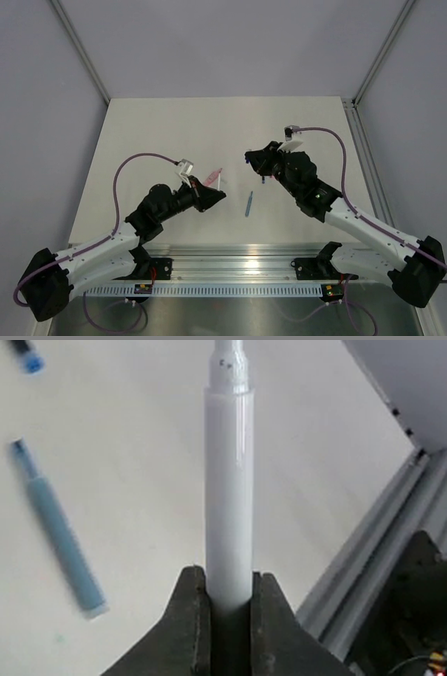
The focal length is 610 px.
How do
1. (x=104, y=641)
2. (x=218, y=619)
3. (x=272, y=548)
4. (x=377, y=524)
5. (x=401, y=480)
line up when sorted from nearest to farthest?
(x=218, y=619) < (x=104, y=641) < (x=272, y=548) < (x=377, y=524) < (x=401, y=480)

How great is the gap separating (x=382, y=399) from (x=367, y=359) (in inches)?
3.09

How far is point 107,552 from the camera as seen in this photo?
0.35 meters

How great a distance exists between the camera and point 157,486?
0.40 m

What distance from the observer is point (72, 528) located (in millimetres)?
340

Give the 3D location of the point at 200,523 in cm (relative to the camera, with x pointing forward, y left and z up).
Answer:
(41.0, 1.5, -1.0)

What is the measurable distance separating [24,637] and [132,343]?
0.23 m

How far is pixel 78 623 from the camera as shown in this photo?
1.046 ft

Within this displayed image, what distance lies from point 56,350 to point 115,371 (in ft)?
0.14

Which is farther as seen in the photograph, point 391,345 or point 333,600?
point 391,345

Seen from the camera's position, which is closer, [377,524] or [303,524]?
[303,524]

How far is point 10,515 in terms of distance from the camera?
0.32m

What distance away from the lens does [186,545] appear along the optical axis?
0.39 metres

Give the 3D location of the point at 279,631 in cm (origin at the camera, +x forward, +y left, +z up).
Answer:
(10.3, -1.0, -2.1)

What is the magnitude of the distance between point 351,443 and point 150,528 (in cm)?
28.6

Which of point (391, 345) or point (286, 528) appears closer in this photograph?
point (286, 528)

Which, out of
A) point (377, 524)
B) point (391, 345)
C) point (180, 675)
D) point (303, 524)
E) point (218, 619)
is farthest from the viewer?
point (391, 345)

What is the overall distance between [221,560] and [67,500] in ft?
0.81

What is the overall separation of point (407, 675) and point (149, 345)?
1.074ft

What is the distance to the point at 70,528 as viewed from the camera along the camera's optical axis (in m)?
0.34

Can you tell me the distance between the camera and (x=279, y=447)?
1.667 ft

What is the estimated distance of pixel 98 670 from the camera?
316 millimetres

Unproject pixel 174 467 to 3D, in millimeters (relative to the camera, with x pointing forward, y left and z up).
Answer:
(414, 33, 27)
